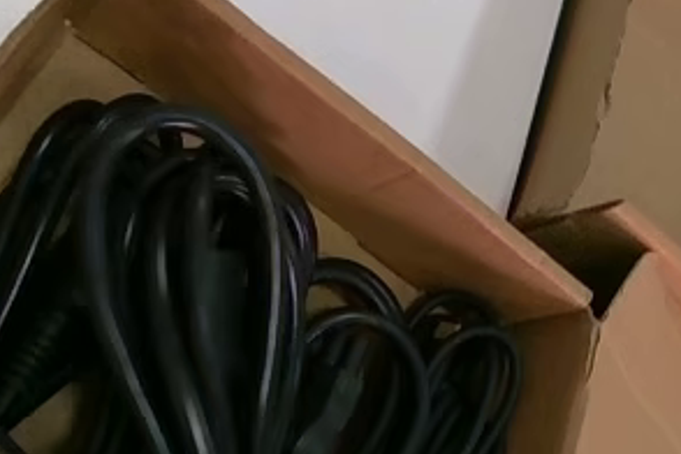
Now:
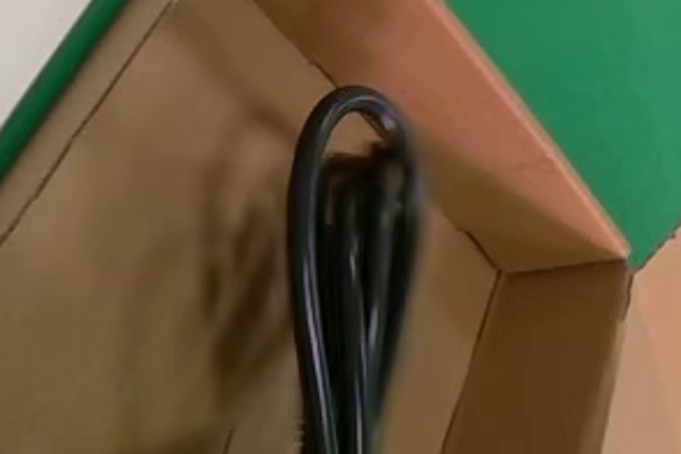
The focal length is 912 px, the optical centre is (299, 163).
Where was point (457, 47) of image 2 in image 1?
out of view
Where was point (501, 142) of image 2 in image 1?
out of view
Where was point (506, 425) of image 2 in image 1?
out of view
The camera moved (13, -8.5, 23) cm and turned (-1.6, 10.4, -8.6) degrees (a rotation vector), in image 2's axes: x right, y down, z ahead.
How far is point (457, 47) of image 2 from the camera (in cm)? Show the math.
Same point in image 1: out of view, so can't triangulate
Depth by eye ≈ 25.5 cm
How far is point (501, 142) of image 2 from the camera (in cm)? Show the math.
Same point in image 1: out of view, so can't triangulate
Depth by eye ≈ 28.0 cm
